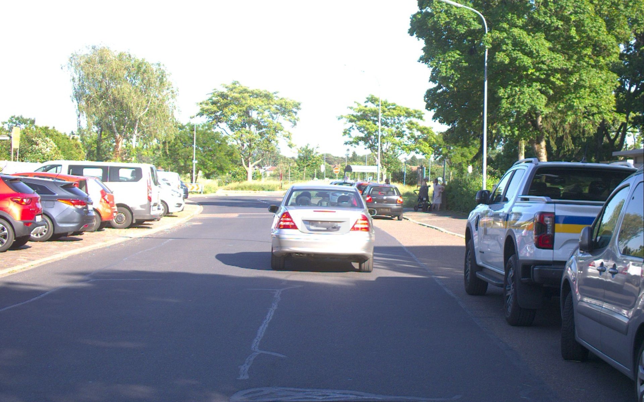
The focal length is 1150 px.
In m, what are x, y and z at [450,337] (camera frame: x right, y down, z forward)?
(1.35, 1.44, 11.86)

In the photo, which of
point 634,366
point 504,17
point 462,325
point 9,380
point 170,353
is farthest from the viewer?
point 504,17

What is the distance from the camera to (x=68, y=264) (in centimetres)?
1976

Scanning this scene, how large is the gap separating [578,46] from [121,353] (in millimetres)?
40792

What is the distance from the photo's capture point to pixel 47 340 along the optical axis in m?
10.8

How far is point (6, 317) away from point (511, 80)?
38.0 m

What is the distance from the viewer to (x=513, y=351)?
431 inches

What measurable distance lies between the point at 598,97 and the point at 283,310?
35.0 metres

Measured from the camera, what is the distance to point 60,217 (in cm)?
2580

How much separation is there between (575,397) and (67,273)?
36.6ft

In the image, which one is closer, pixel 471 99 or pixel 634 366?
pixel 634 366

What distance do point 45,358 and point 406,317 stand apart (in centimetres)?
479

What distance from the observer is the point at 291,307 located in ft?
45.5

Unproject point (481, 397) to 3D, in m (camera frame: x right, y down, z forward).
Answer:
(1.23, 1.51, 8.70)

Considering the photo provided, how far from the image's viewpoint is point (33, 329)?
1151cm

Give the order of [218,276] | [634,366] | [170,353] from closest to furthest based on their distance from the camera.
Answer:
[634,366]
[170,353]
[218,276]

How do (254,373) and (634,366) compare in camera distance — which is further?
(254,373)

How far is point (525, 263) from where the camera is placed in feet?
39.4

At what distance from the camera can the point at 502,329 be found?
12.5 metres

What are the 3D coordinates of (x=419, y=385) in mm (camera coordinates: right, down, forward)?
(776, 1463, 8950)

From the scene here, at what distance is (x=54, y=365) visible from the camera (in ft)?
31.1

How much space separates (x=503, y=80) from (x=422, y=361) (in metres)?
39.6

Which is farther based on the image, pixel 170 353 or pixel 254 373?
pixel 170 353
